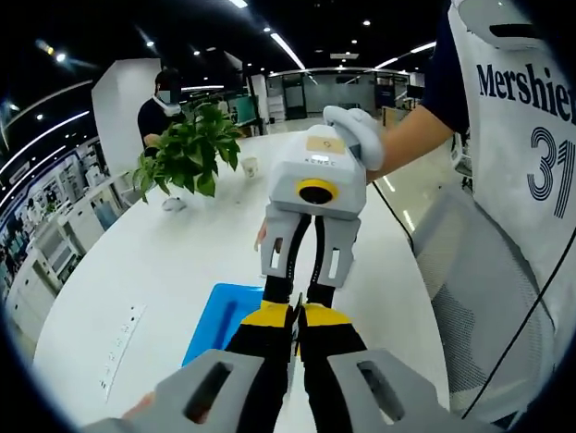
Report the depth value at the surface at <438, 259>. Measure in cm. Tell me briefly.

Close to 29.4 cm.

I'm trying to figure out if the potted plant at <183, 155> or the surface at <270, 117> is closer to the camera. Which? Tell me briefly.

The potted plant at <183, 155>, I think.

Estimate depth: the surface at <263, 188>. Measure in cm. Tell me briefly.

69.8 cm, roughly.

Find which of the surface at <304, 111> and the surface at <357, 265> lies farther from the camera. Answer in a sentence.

The surface at <304, 111> is more distant.

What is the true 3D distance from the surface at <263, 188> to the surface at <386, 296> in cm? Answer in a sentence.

It's about 54.2 cm.

